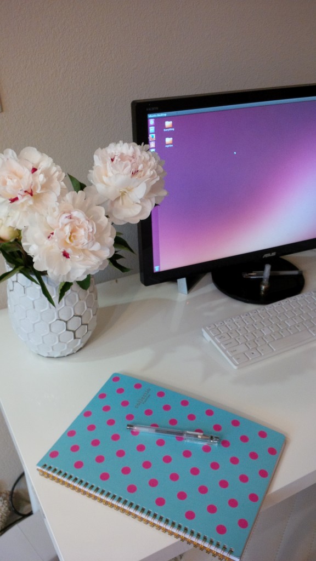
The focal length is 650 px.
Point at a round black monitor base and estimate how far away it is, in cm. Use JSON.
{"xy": [252, 285], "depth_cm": 145.5}
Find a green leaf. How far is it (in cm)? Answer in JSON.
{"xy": [44, 287], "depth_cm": 107.8}
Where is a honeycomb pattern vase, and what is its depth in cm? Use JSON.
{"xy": [51, 319], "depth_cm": 116.6}
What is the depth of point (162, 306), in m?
1.402
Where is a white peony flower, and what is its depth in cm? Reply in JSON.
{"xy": [70, 239], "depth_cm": 97.3}
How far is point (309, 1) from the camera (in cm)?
143.2
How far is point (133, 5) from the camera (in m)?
1.246
